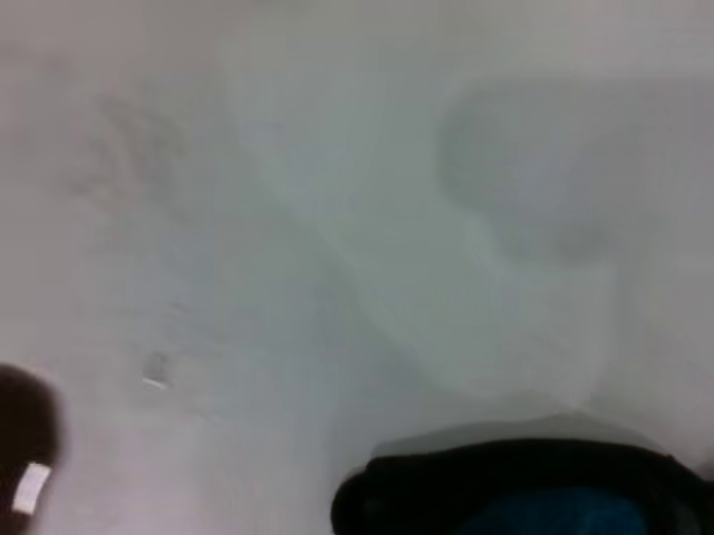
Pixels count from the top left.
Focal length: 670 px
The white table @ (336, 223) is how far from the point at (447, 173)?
3.8 cm
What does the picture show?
A blurry view of a pale, smudged surface with soft shadows, a black and blue object at the bottom edge, and a dark rounded object with a white patch at the lower left.
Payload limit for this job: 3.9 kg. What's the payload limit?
The payload limit is 3.9 kg.
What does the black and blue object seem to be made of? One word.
Fabric
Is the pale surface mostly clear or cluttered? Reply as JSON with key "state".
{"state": "mostly clear"}
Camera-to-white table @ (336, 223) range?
20.3 cm
